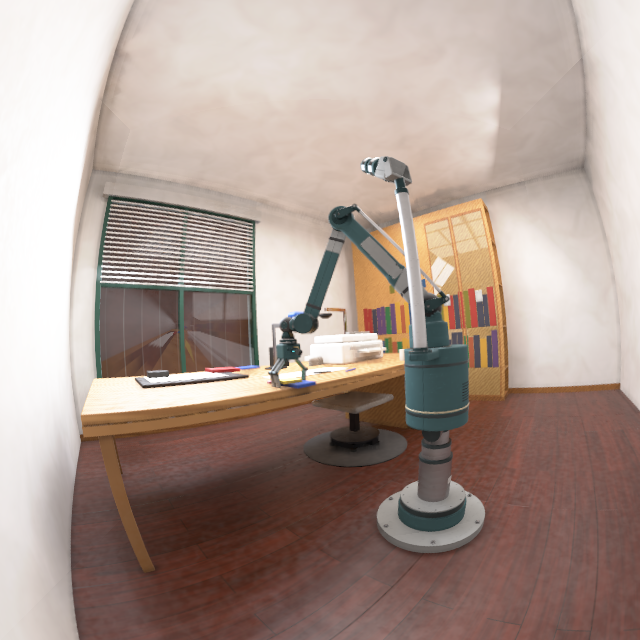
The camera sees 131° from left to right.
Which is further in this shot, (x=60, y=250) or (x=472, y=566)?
(x=60, y=250)

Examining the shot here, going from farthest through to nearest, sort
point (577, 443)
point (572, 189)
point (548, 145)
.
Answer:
point (572, 189) → point (548, 145) → point (577, 443)

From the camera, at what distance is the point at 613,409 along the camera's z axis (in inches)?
63.17

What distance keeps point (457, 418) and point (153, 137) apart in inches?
129.45

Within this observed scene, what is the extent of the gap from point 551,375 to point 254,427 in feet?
12.679

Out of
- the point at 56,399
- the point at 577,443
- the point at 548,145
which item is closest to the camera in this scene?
the point at 56,399

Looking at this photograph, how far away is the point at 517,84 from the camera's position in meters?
1.382

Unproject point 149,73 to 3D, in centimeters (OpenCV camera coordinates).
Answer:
(-130.1, -188.1, 126.1)

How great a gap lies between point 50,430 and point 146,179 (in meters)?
2.930

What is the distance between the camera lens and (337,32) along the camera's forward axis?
47.14 inches

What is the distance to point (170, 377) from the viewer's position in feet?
5.171

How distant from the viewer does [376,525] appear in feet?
3.689

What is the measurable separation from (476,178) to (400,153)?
1299 millimetres

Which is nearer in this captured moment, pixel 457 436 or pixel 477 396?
pixel 457 436

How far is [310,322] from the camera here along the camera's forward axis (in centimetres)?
131.1

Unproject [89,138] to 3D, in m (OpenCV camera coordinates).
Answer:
(-1.947, -1.533, 1.440)

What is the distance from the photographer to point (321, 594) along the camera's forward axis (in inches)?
26.92

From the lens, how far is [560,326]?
273.9cm

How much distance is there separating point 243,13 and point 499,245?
3.988 m

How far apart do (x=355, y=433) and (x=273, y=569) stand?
60.00 inches

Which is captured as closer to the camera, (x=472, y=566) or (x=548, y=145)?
(x=472, y=566)

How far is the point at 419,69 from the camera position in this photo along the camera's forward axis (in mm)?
1499

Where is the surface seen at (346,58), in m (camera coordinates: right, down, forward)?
(0.198, -1.957, 1.449)
